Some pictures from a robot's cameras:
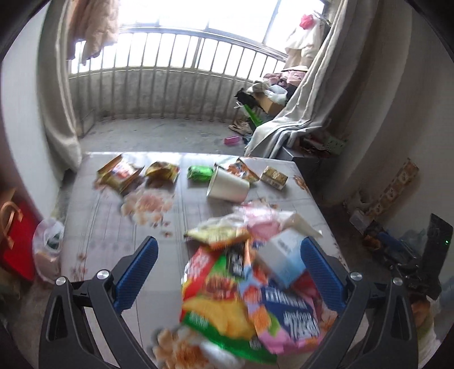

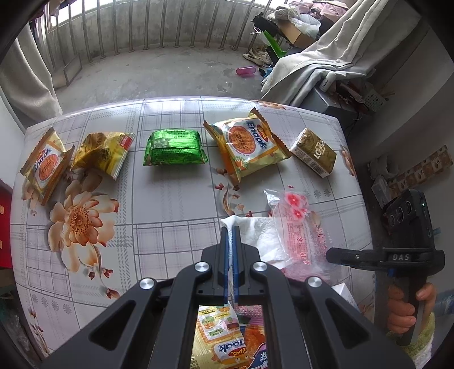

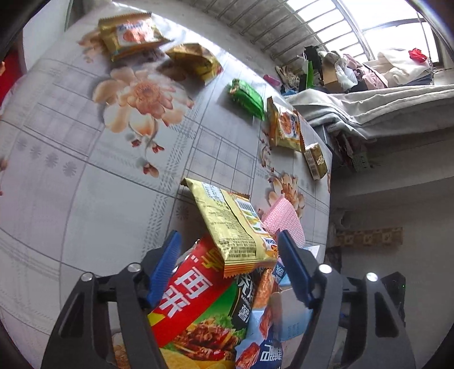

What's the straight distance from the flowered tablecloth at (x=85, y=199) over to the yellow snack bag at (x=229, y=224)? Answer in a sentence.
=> The distance is about 13.4 centimetres.
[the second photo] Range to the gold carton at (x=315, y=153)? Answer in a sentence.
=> I'd say 24.8 centimetres.
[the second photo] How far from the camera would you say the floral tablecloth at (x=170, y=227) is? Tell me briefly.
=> Depth: 18.6 centimetres.
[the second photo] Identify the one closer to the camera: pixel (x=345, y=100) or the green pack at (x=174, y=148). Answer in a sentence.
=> The green pack at (x=174, y=148) is the nearer one.
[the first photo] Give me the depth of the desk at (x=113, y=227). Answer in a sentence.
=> The camera is 29.0 centimetres from the desk at (x=113, y=227).
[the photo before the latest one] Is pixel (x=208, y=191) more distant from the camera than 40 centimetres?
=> nope
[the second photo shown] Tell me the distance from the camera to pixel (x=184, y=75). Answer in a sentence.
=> Its depth is about 101.9 centimetres.
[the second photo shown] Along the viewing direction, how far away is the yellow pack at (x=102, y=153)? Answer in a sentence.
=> The yellow pack at (x=102, y=153) sits about 16.6 centimetres away.
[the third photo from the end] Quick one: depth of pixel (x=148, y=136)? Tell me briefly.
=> Roughly 146.2 centimetres.
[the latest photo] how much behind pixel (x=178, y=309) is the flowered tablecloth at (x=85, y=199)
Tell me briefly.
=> Just about 2.2 centimetres.
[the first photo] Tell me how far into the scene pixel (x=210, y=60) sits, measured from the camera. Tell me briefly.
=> About 151.9 centimetres.
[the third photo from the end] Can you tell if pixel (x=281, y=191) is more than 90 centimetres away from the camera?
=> nope
